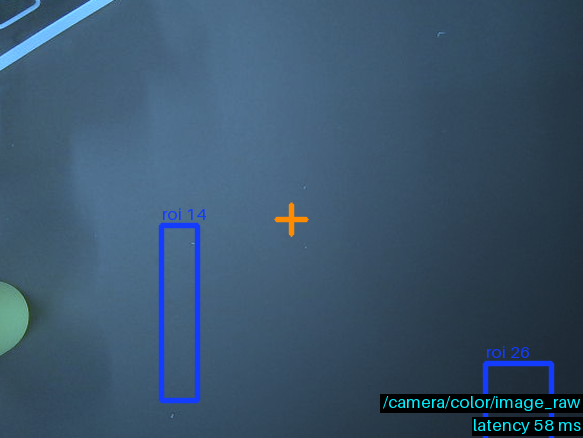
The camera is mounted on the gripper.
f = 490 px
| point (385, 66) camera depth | 41.1 cm |
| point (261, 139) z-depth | 40.1 cm |
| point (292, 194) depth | 39.8 cm |
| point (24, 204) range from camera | 38.9 cm |
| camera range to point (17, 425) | 37.3 cm |
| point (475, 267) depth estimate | 39.7 cm |
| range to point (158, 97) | 40.2 cm |
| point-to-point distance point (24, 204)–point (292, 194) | 21.7 cm |
